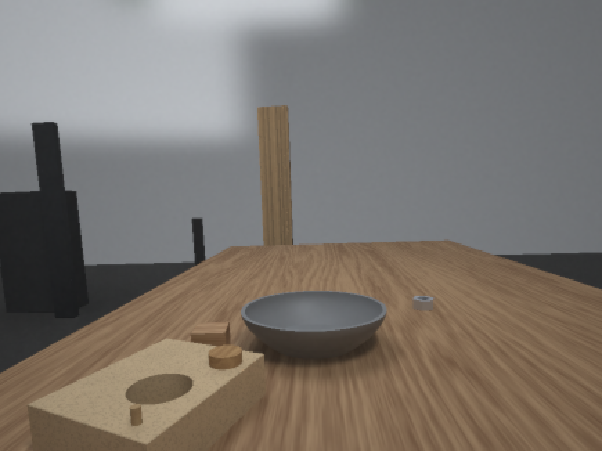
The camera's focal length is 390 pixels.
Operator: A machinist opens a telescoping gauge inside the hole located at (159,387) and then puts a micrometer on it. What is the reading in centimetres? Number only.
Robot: 4
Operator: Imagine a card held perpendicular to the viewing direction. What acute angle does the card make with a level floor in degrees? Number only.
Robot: 86
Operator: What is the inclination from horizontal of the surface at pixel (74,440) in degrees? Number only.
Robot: 90
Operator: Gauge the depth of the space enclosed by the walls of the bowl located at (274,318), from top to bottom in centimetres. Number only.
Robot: 3
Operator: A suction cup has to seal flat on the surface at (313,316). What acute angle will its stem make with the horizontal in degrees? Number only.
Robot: 47
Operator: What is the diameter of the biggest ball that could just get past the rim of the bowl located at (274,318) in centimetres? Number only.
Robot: 15
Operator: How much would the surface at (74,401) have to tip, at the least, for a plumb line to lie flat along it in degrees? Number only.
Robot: 90
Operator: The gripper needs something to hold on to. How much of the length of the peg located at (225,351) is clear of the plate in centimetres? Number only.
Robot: 1
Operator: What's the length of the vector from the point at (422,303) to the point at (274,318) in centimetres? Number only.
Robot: 21
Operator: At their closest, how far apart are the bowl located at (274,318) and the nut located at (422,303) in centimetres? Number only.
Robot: 11
